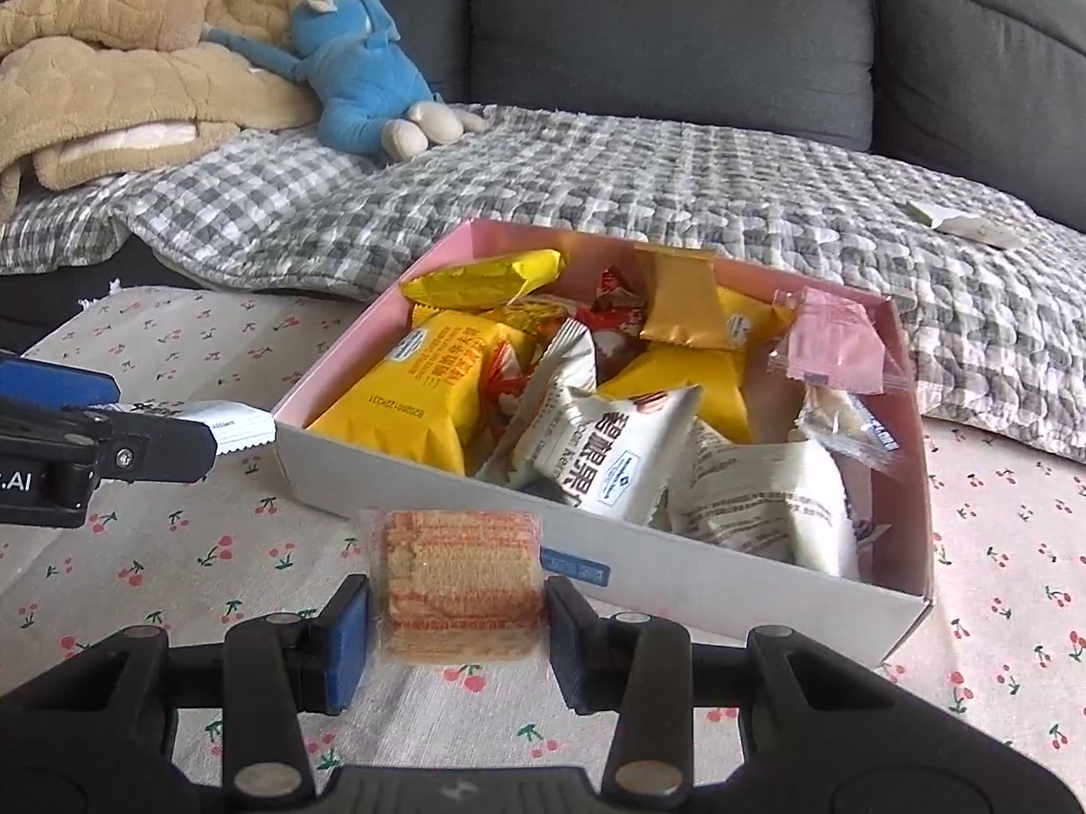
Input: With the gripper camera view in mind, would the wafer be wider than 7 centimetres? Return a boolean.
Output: false
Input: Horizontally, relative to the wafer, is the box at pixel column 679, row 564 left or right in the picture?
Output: right
